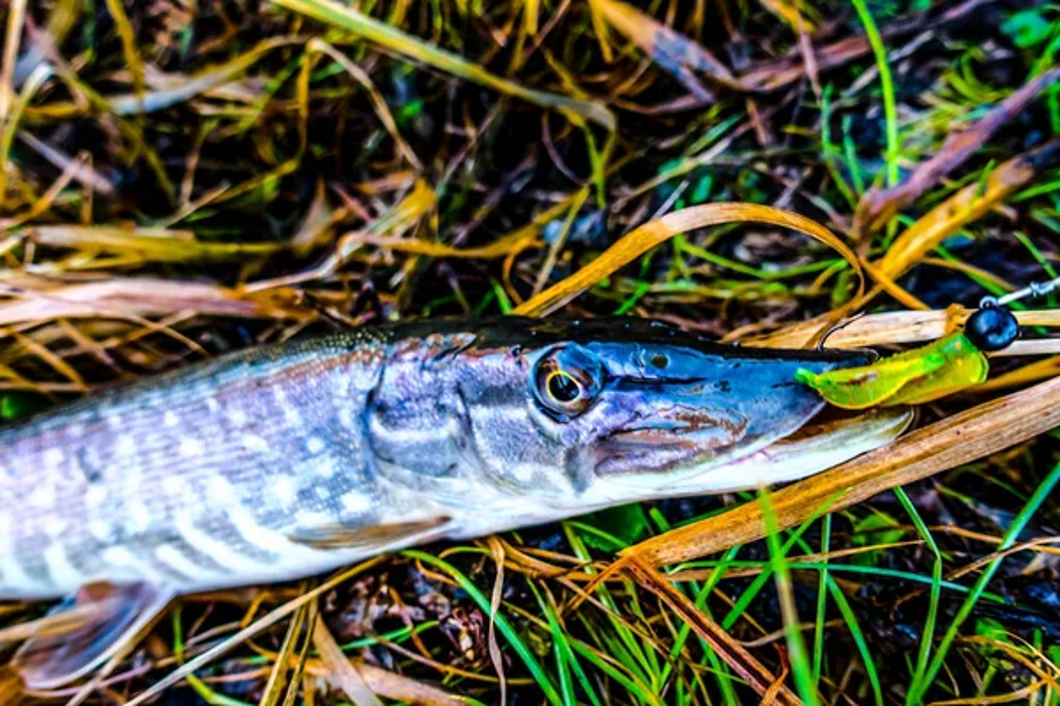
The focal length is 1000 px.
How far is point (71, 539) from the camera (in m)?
0.32
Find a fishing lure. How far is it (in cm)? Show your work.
Location: (926, 360)
Opposite edges: (831, 403), (1057, 283)
Apparent span = √((1057 - 831)² + (403 - 283)²) = 256 px
Real span ≈ 5.8 cm
Distance from the camera = focal length × real span / apparent span = 1000 × 5.8 / 256 = 22.7 cm
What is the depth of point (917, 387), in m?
0.23
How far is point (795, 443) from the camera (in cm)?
24.1
